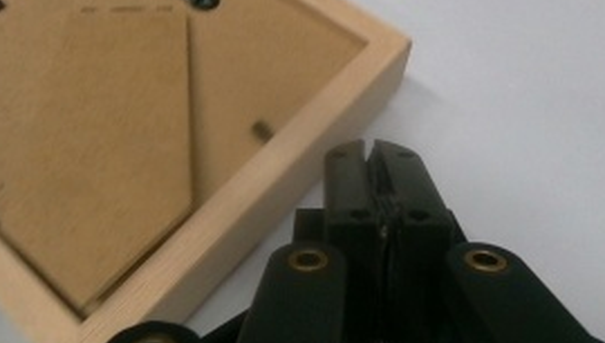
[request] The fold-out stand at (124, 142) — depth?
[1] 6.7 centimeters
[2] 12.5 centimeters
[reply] 2
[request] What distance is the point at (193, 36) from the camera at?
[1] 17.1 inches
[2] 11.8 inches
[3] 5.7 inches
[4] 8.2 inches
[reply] 3
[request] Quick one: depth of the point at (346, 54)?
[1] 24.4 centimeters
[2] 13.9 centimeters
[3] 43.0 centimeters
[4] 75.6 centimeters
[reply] 2
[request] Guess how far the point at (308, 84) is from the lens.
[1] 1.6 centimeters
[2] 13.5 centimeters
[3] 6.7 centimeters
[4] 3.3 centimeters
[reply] 2
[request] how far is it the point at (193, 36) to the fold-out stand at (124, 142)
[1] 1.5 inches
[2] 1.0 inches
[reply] 1
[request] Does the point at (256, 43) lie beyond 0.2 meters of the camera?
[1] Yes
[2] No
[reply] 2
